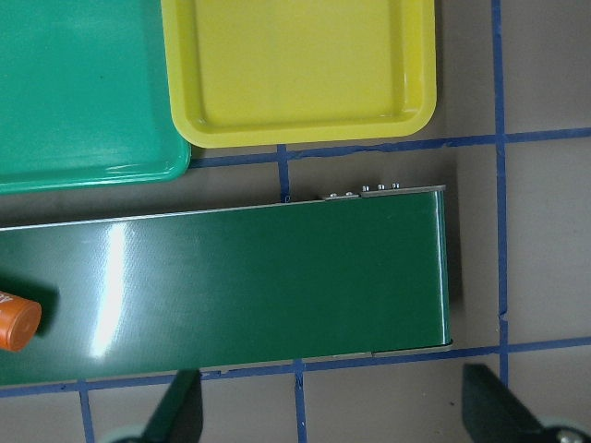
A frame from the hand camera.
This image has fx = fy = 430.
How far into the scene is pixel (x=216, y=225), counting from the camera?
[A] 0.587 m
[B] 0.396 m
B
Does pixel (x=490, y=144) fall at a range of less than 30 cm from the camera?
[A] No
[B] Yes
A
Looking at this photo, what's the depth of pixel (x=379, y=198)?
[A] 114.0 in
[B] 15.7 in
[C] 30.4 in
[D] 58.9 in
B
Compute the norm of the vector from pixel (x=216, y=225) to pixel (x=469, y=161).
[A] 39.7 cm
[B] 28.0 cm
B
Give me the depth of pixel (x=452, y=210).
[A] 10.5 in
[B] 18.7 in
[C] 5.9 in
B
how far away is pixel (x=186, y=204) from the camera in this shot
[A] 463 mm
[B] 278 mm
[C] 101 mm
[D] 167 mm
A
